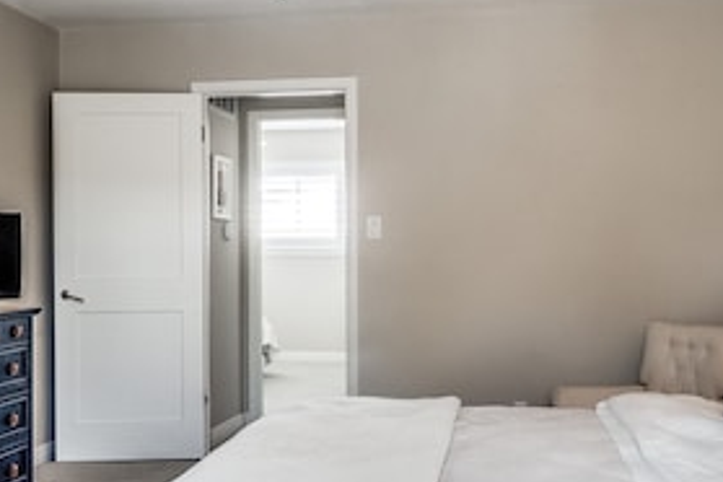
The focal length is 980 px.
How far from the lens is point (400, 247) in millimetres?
5415

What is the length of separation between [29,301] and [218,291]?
3.74 feet

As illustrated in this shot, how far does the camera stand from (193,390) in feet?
17.7

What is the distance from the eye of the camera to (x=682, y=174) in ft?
17.2

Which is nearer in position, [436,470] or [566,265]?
[436,470]

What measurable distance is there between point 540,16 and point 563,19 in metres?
0.12

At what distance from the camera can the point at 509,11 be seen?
534 cm

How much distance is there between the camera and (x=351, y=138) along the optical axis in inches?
214

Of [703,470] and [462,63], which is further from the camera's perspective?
[462,63]

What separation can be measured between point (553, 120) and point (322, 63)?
1.29 m

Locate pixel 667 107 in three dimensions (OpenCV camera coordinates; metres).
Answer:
(1.59, -0.70, 5.26)

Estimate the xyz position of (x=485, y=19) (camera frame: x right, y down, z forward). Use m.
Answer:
(0.66, -1.19, 5.37)

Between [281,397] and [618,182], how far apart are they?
3.97 meters

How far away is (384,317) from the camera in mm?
5415

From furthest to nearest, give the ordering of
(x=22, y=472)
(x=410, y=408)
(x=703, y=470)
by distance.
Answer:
(x=22, y=472)
(x=410, y=408)
(x=703, y=470)

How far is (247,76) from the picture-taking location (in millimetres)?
5524

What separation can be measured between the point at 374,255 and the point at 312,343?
4.93 meters

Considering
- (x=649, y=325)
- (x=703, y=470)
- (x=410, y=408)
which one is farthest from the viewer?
(x=649, y=325)

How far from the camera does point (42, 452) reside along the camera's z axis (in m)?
5.30

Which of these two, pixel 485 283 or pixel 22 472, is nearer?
pixel 22 472

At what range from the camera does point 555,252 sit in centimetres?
532

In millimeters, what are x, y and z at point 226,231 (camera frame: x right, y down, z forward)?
(-851, -55, 6134)

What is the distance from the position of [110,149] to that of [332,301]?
16.4 feet
